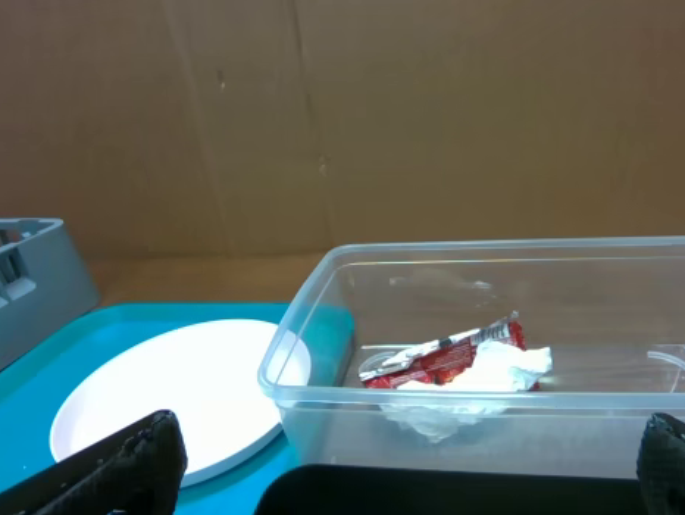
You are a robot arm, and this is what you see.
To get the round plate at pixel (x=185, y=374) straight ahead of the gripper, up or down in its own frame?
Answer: Move down.
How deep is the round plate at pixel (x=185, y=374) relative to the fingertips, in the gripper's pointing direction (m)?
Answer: About 0.260 meters along the axis.
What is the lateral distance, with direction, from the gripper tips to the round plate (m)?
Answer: My estimate is 0.195 meters to the left.
